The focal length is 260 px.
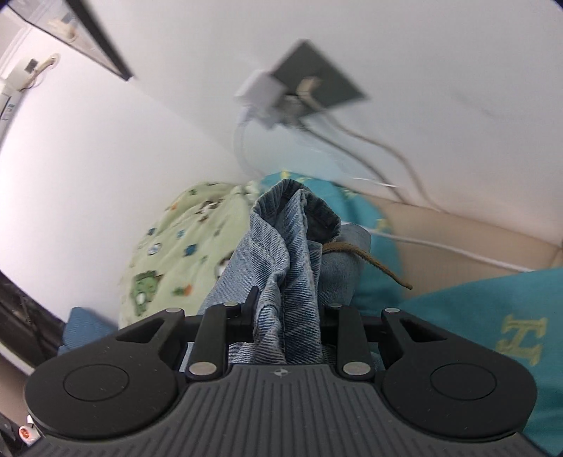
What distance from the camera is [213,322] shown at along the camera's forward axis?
8.1 centimetres

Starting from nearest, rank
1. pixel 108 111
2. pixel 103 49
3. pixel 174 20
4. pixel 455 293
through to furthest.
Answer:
pixel 455 293 < pixel 174 20 < pixel 103 49 < pixel 108 111

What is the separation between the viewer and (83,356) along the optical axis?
1.94 inches

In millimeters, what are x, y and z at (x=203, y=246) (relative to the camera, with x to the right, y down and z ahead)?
(-251, 51, 802)

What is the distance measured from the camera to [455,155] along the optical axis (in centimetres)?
21.8

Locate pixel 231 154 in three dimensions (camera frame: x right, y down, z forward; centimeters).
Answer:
(-26.8, -39.1, 129.6)

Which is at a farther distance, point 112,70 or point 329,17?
point 112,70

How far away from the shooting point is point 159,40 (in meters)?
0.36

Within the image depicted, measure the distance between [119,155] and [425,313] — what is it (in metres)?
1.41

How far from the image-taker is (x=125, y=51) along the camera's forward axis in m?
0.52

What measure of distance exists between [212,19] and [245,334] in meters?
0.34

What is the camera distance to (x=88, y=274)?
1189 millimetres

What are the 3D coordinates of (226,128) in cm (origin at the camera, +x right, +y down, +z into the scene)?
(-18.9, -33.6, 81.1)

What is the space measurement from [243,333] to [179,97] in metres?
0.87

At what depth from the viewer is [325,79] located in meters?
0.25

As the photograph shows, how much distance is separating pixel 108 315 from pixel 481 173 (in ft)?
5.68

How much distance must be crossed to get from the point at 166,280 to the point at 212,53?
69.4cm

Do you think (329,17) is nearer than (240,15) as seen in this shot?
Yes

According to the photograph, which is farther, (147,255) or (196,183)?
(196,183)

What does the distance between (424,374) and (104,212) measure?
58.41 inches

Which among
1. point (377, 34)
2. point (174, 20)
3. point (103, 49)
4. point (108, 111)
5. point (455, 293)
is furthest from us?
point (108, 111)

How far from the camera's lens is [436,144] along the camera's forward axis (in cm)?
22.7

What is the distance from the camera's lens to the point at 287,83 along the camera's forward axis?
0.971 ft
